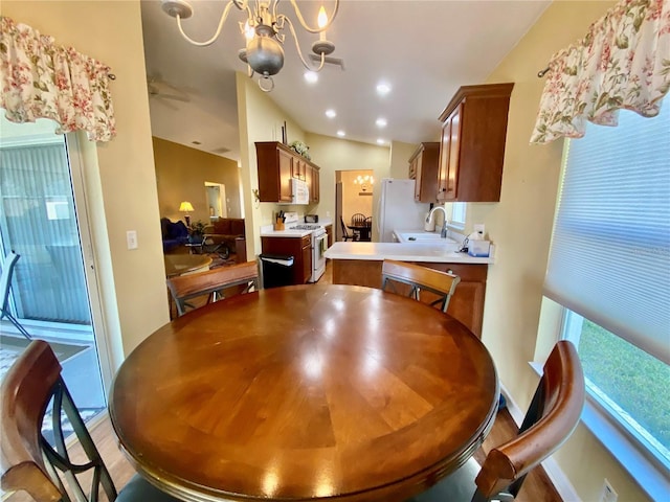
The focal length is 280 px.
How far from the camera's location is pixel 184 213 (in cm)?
757

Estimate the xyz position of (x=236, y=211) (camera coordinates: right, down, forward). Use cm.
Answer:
(-339, -135, 960)

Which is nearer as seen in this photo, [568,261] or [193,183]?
[568,261]

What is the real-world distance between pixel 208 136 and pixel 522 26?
21.5 ft

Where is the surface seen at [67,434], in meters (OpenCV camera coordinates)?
(-1.65, 1.13, 1.72)

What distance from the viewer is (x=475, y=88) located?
2.08 m

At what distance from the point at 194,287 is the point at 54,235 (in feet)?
3.57

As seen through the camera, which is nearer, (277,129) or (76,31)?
(76,31)

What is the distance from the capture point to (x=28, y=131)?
165 centimetres

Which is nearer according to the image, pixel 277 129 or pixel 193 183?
pixel 277 129

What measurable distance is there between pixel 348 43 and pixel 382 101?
1.36 m

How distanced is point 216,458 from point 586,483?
157cm

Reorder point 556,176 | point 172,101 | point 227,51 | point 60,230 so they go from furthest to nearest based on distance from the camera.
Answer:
1. point 172,101
2. point 227,51
3. point 60,230
4. point 556,176

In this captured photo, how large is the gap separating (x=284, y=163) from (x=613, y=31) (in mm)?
3683

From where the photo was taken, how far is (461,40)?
2025 mm

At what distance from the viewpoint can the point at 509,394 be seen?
195cm

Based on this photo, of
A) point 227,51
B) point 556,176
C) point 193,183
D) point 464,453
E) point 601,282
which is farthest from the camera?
point 193,183

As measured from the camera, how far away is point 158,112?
512cm

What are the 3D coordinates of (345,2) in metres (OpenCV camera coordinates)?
(0.07, -1.64, 1.85)

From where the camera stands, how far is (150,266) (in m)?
2.15

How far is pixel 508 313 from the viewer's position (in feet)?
6.57

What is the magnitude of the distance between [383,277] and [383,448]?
129 centimetres

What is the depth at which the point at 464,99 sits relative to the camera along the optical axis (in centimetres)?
210
